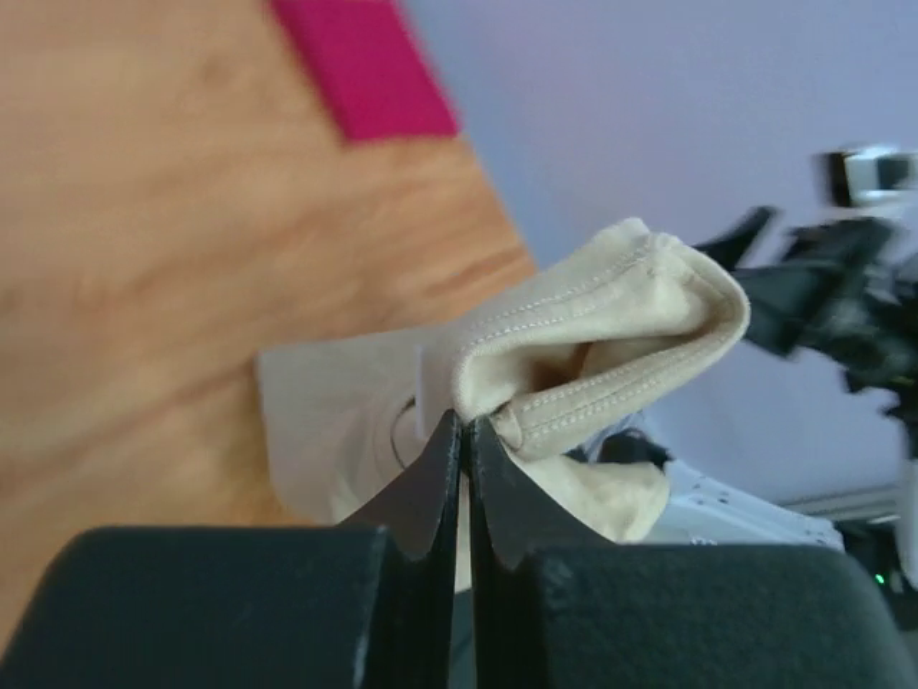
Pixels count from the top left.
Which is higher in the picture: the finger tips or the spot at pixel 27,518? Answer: The finger tips.
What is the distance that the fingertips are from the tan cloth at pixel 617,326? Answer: 55 mm.
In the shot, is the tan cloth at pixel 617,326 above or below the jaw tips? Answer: Above.
